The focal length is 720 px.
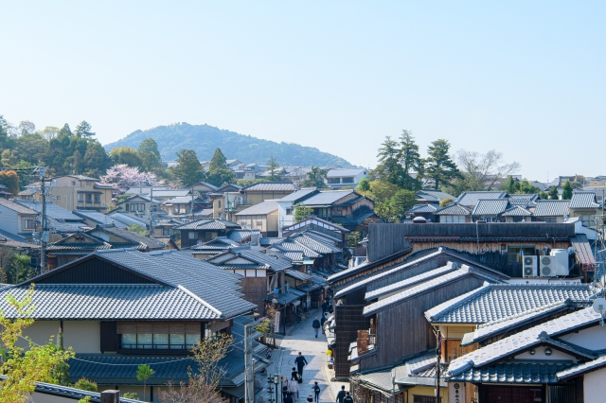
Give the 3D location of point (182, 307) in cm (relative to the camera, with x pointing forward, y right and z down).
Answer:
(2203, -369, 326)

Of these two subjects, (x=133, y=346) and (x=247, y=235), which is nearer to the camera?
(x=133, y=346)

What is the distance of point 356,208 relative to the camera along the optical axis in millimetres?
76188

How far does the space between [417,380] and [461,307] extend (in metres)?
2.39

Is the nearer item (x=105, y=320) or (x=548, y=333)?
(x=548, y=333)

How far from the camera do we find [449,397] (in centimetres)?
1880

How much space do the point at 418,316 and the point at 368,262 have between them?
353 inches

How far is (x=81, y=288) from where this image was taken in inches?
940

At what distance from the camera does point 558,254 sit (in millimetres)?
28875

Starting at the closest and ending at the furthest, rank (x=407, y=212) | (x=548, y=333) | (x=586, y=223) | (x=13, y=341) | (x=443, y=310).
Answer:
(x=13, y=341)
(x=548, y=333)
(x=443, y=310)
(x=586, y=223)
(x=407, y=212)

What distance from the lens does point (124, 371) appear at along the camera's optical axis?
21516 mm

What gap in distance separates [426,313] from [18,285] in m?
13.9

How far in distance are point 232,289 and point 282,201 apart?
49.4 metres

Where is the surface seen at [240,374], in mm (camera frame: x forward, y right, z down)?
(22656, -1951, 5436)

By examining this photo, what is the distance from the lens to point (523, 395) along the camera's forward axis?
1549 cm

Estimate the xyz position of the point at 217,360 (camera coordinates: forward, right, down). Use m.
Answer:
(21.17, -2.52, 4.69)

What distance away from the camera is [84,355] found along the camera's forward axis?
22.4m

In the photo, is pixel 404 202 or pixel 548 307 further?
pixel 404 202

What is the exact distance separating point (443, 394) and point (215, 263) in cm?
2413

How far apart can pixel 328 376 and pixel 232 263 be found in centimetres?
1325

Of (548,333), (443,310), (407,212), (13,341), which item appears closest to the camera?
(13,341)

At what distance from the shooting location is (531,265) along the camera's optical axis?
2967 centimetres

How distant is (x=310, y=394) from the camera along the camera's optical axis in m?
26.8
